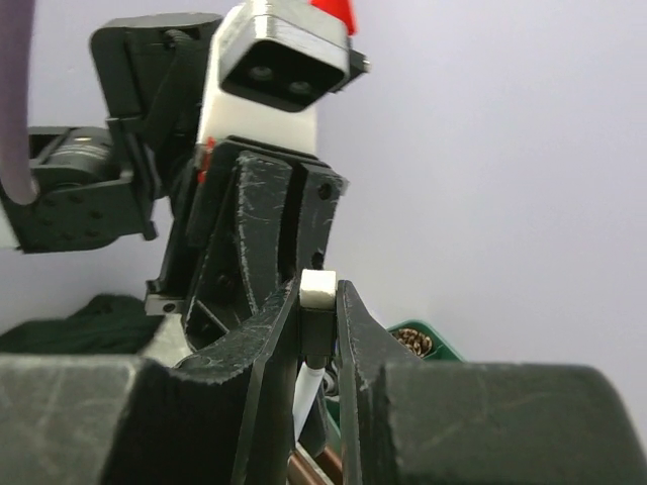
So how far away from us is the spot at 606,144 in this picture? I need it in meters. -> That's 0.38 meters.
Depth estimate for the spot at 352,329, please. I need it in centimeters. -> Approximately 10 centimeters.
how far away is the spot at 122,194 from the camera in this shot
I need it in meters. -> Roughly 0.22 meters from the viewpoint.
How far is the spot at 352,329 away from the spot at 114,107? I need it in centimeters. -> I'd say 19 centimeters.
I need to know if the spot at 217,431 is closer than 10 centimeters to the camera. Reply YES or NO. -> YES.
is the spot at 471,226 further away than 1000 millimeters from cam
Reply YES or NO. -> NO.
